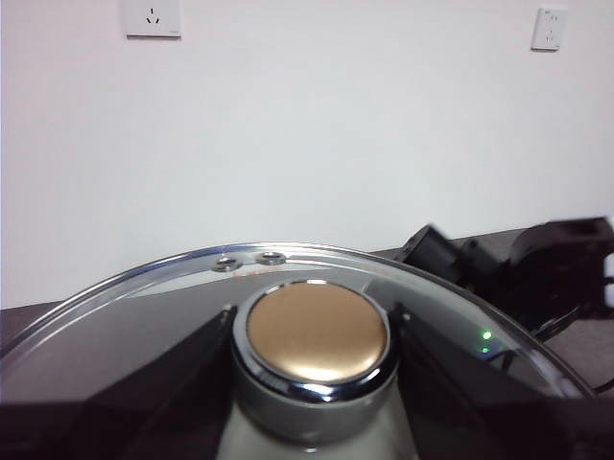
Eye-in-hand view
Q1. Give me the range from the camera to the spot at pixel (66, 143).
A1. ~73.3 cm

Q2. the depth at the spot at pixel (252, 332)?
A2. ~10.8 cm

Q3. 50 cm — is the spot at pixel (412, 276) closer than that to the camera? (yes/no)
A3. yes

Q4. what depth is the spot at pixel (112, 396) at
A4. ~8.1 cm

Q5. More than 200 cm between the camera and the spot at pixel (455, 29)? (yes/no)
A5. no

